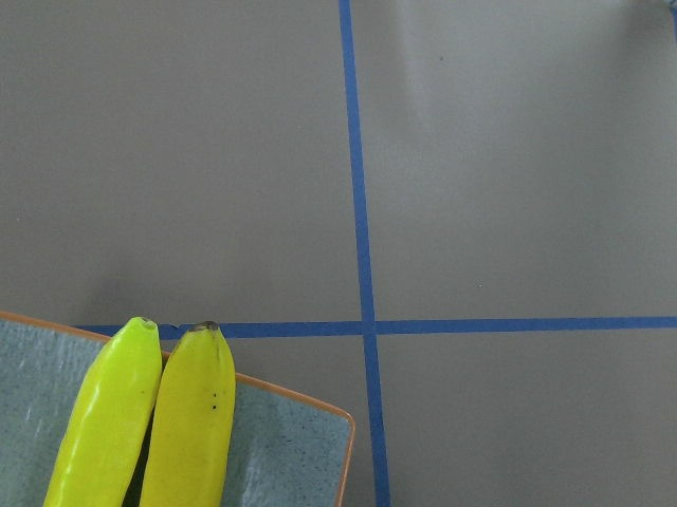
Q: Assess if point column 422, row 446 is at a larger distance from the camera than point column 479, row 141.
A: No
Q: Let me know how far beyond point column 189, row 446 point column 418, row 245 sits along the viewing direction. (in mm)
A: 163 mm
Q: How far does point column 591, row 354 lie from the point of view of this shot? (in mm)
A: 403 mm
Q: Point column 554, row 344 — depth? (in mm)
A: 396 mm
